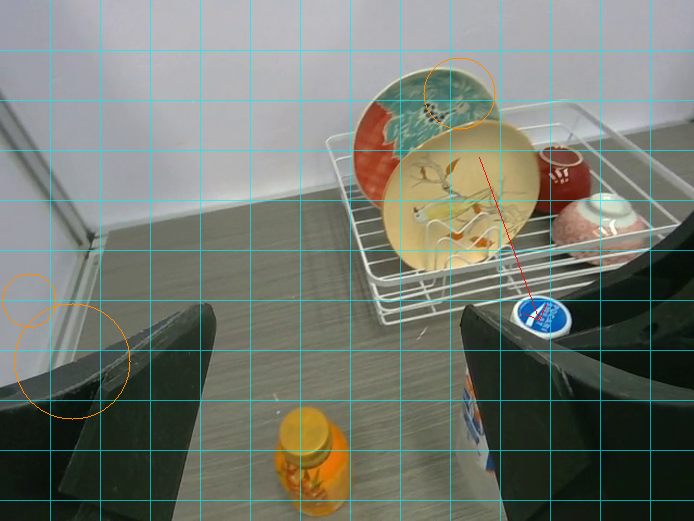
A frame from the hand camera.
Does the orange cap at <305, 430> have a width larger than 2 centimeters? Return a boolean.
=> True
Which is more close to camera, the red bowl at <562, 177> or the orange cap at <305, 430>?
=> The orange cap.
